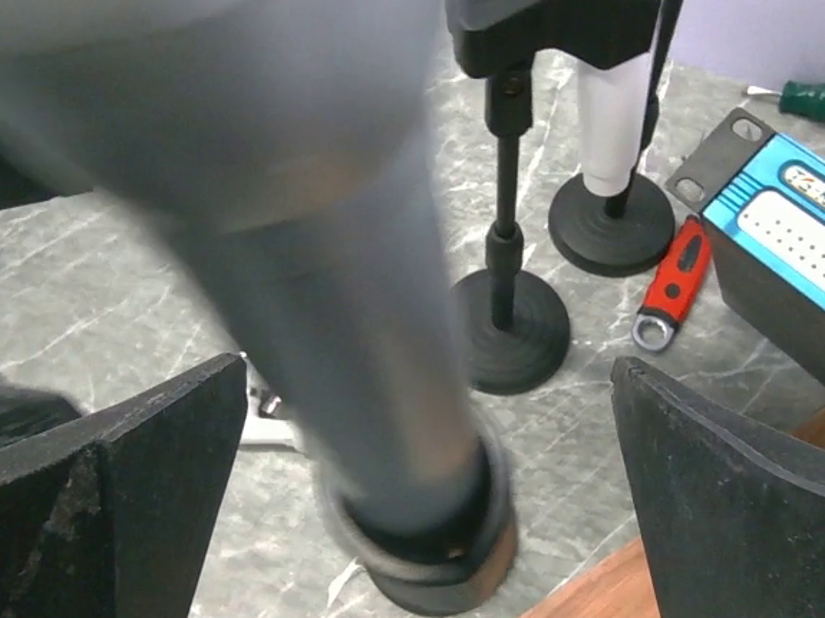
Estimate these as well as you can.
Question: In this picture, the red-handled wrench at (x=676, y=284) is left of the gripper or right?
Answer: Right

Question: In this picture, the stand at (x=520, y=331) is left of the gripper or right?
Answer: Right

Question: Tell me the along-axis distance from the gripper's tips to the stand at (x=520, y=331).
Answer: 21.2 cm

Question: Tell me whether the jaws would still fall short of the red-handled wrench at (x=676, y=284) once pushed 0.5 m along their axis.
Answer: No

